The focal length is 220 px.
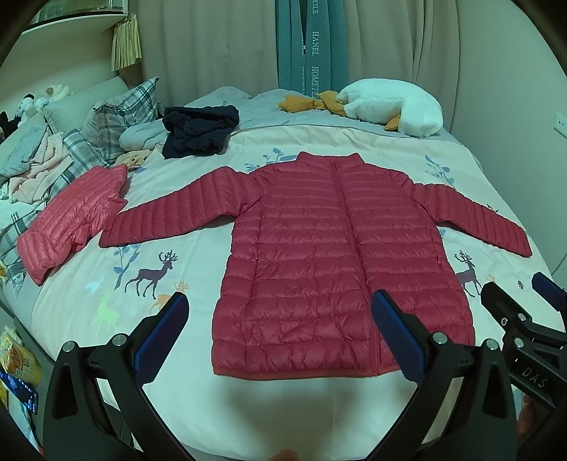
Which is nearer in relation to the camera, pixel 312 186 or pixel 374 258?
pixel 374 258

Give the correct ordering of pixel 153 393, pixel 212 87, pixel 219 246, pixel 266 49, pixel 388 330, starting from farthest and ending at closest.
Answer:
pixel 212 87 > pixel 266 49 > pixel 219 246 > pixel 153 393 > pixel 388 330

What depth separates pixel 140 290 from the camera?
320 mm

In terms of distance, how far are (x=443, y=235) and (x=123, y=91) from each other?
1.945 meters

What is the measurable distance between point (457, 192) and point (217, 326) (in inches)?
24.96

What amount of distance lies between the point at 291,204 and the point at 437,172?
1.854 ft

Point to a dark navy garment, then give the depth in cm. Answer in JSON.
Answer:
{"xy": [198, 131], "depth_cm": 68.1}

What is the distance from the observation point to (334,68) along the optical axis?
3.542 feet

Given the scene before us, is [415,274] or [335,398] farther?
[415,274]

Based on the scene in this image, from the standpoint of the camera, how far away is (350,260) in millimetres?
319

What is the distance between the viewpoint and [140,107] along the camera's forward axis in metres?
0.915

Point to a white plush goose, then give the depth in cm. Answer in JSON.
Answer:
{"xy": [390, 106], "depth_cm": 69.8}

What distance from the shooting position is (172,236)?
0.423 metres

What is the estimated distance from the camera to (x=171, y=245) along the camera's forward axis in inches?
15.96

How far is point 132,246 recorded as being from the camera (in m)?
0.405

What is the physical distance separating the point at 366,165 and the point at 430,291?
401mm

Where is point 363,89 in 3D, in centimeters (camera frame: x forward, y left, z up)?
(73.2, -34.6, 59.4)

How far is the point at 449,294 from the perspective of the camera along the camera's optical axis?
0.256 metres

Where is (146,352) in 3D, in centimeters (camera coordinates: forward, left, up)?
(6.1, 5.1, -4.6)

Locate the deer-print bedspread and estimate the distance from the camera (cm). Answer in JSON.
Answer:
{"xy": [149, 270], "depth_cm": 35.8}
